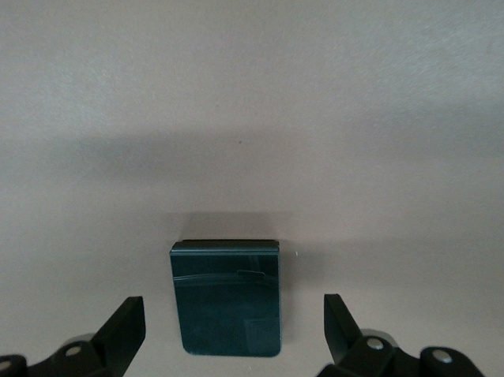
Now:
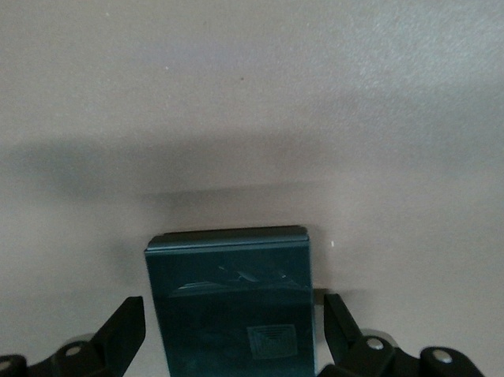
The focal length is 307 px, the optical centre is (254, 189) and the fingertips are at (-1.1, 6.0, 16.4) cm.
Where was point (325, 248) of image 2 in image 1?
[291, 256]
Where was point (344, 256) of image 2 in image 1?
[304, 263]
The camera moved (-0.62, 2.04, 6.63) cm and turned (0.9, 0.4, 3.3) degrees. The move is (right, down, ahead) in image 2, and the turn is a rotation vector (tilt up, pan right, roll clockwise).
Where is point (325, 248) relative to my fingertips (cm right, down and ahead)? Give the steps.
Same point in image 1: (291, 256)
Lens distortion: small
With the camera's turn undone = (291, 256) rotated by (-0.9, -0.4, -3.3) degrees = (293, 259)
Parallax in x = 293 − 325 = -32 px
Pixels from centre = 293 − 254 = 39 px
Depth = (focal length × move right − pixels from centre × move ahead) / parallax = (307 × (-0.62) − 39 × 6.63) / (-32) = (-190.34 − 258.57) / (-32) = -448.91 / (-32) = 14.0 cm
Right of the camera = (x − centre x) × depth / focal length = (325 − 254) × 14.0 / 307 = 3.2 cm
Down from the camera = (y − centre y) × depth / focal length = (248 − 189) × 14.0 / 307 = 2.7 cm
Offset = (right, down, depth) − fingertips = (3.2, 2.7, 14.0) − (-1.1, 6.0, 16.4) = (4.3, -3.3, -2.4) cm
Is that point where the fingertips would close? no
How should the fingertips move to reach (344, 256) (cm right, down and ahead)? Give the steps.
Same point in image 1: (304, 263)
Lens distortion: small
With the camera's turn undone = (304, 263) rotated by (-0.9, -0.4, -3.3) degrees = (306, 265)
Parallax in x = 306 − 344 = -38 px
Pixels from centre = 306 − 254 = 52 px
Depth = (focal length × move right − pixels from centre × move ahead) / parallax = (307 × (-0.62) − 52 × 6.63) / (-38) = (-190.34 − 344.76) / (-38) = -535.1 / (-38) = 14.1 cm
Right of the camera = (x − centre x) × depth / focal length = (344 − 254) × 14.1 / 307 = 4.1 cm
Down from the camera = (y − centre y) × depth / focal length = (256 − 189) × 14.1 / 307 = 3.1 cm
Offset = (right, down, depth) − fingertips = (4.1, 3.1, 14.1) − (-1.1, 6.0, 16.4) = (5.2, -2.9, -2.3) cm
Is that point where the fingertips would close? no
